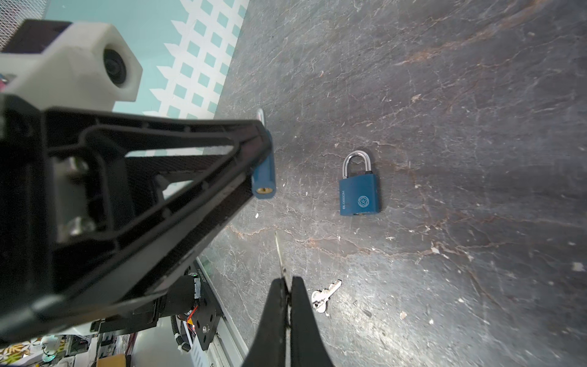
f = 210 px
- nearer of pixel (110, 86) and pixel (311, 259): Pixel (110, 86).
